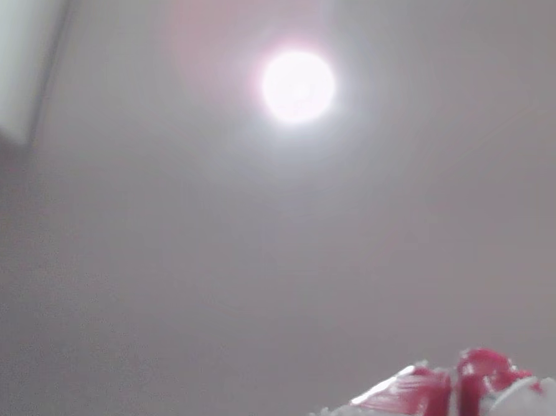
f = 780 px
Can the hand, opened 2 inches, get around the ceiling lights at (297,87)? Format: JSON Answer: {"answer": false}
